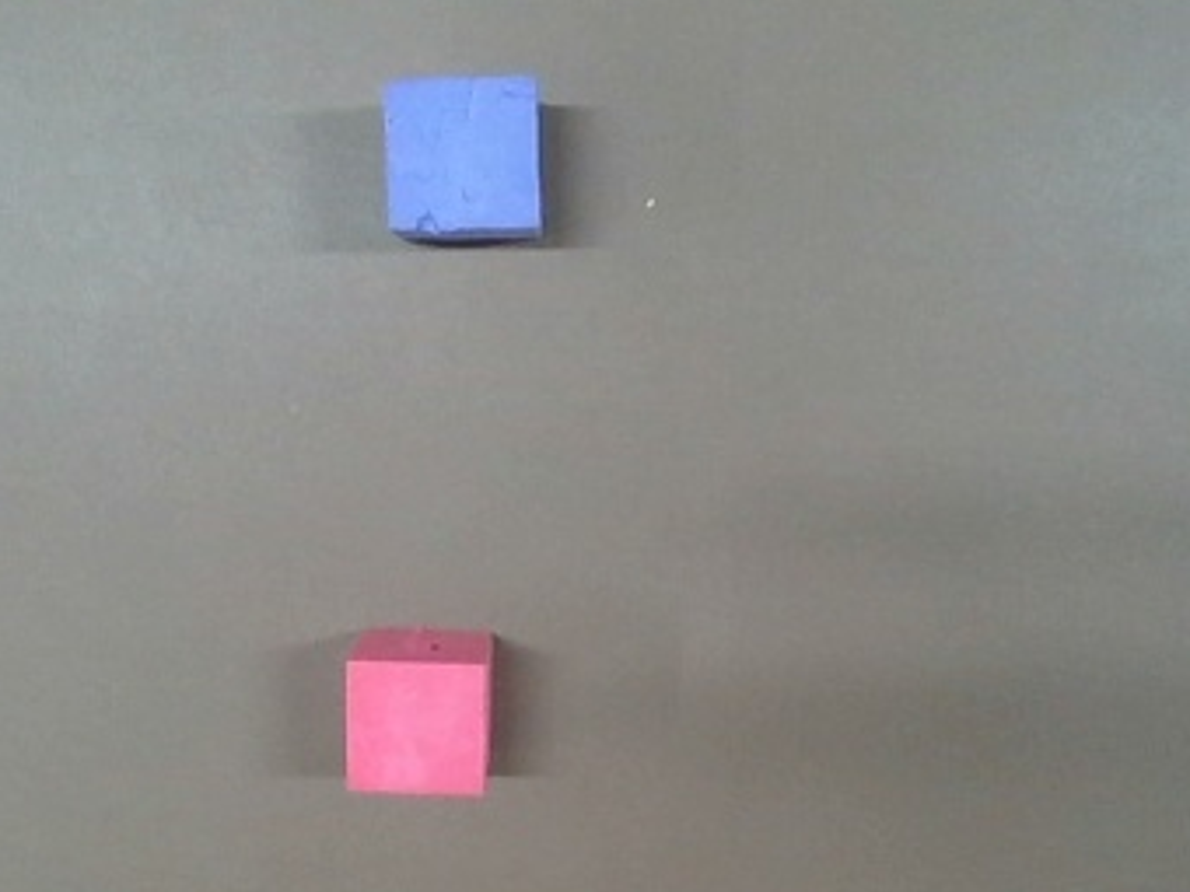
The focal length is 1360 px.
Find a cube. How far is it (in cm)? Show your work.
Pixel: (463, 131)
Edge pixels: (460, 77), (466, 237)
Span in pixels = sqrt((466 - 460)^2 + (237 - 77)^2) = 160 px
Physical span: about 6.3 cm
Distance = focal length * physical span / span in pixels = 1360 * 6.3 / 160 = 53.5 cm
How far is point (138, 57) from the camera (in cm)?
58.8
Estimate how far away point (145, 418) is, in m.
0.615
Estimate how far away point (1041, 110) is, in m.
0.591
